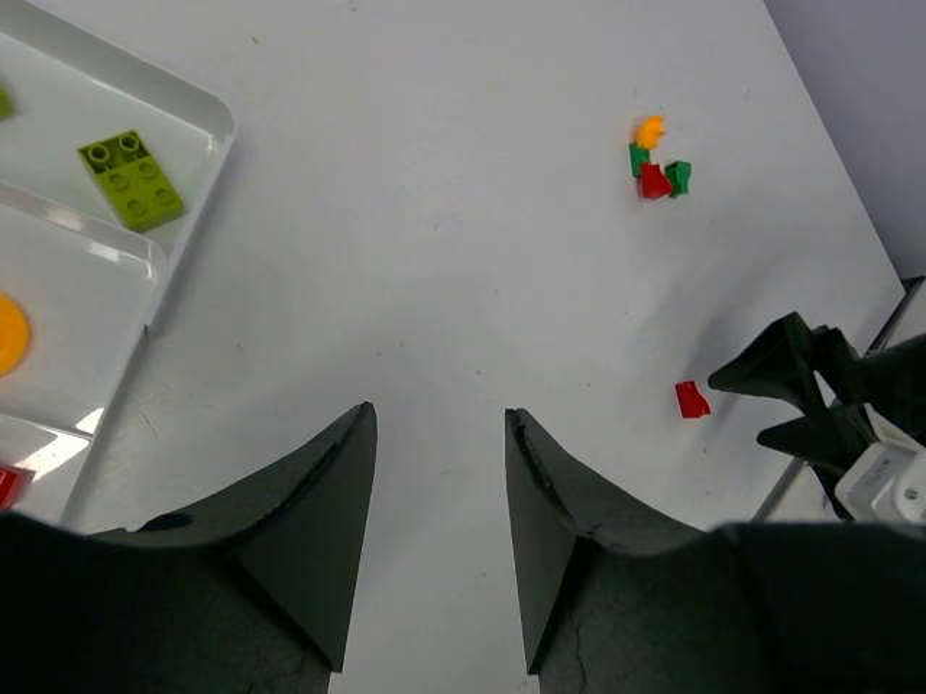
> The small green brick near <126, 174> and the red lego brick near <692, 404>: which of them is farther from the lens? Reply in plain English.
Between the red lego brick near <692, 404> and the small green brick near <126, 174>, the one that lies farther from the camera is the red lego brick.
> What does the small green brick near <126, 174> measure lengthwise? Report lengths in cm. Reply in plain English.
The estimate for the length of the small green brick near <126, 174> is 5.2 cm.
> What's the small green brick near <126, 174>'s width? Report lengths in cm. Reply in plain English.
To grasp the small green brick near <126, 174>, the gripper must open about 3.2 cm.
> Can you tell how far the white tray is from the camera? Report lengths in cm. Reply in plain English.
The distance from the camera to the white tray comes out to 30.3 cm.
